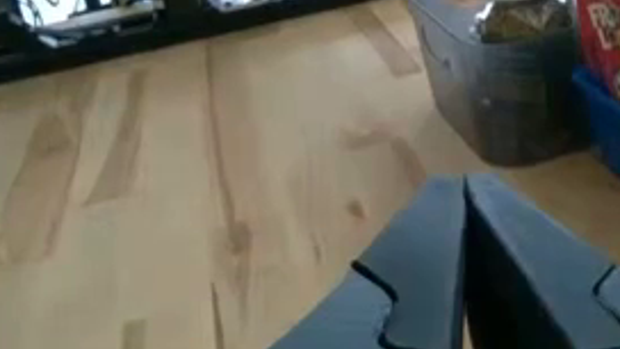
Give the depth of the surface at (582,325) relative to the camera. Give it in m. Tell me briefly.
The distance from the camera to the surface at (582,325) is 0.063 m.

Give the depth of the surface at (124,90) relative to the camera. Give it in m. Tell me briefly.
The distance from the camera to the surface at (124,90) is 0.660 m.

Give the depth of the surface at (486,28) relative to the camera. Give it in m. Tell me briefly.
The distance from the camera to the surface at (486,28) is 0.406 m.

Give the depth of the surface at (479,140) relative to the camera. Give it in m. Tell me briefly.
The distance from the camera to the surface at (479,140) is 0.436 m.

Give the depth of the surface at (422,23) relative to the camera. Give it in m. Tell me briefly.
The distance from the camera to the surface at (422,23) is 0.477 m.

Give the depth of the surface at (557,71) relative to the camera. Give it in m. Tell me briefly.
The distance from the camera to the surface at (557,71) is 0.395 m.

